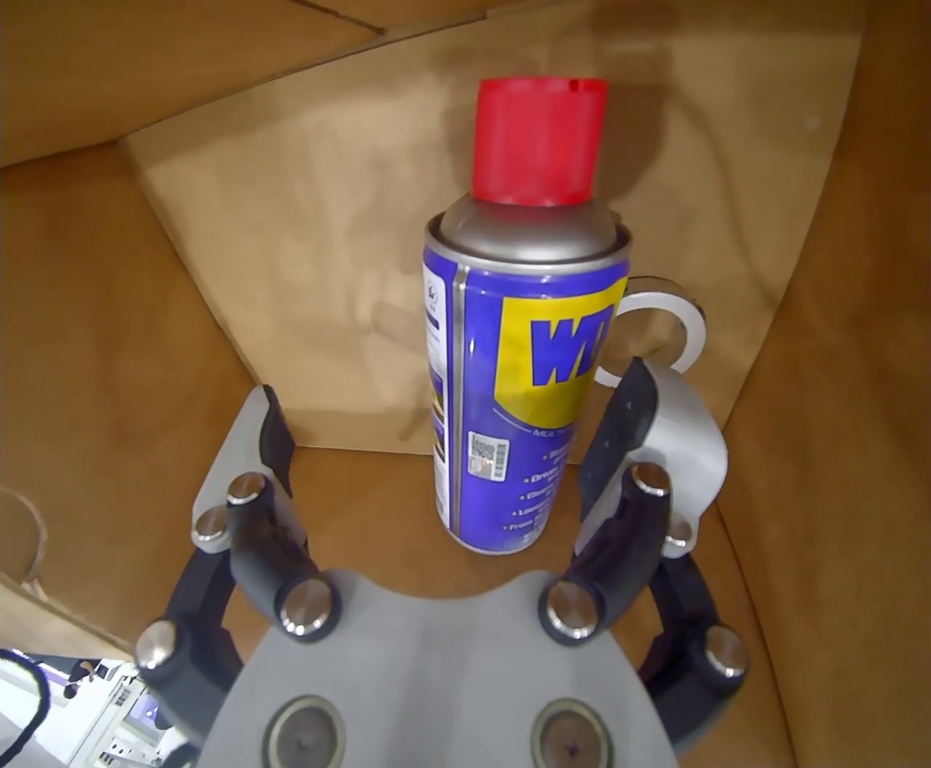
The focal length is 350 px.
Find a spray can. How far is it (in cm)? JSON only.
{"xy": [525, 262], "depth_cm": 8.8}
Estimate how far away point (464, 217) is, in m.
0.097
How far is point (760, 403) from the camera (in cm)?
15.0
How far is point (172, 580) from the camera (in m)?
0.184
